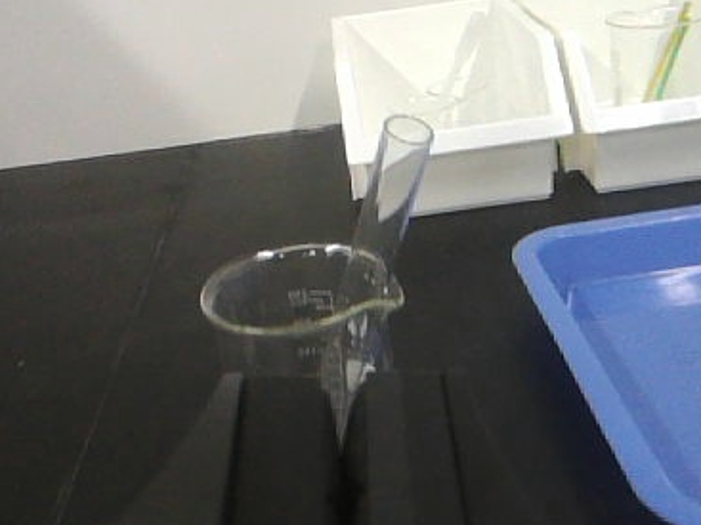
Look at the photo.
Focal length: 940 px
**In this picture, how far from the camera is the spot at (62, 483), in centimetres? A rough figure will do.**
Roughly 44 centimetres

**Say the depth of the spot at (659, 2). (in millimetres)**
Roughly 798 millimetres

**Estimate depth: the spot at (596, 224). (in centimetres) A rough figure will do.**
Roughly 53 centimetres

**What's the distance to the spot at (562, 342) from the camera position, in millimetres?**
Roughly 425 millimetres

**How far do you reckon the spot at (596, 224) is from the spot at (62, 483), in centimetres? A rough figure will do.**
Roughly 31 centimetres

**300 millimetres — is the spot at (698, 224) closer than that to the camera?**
No

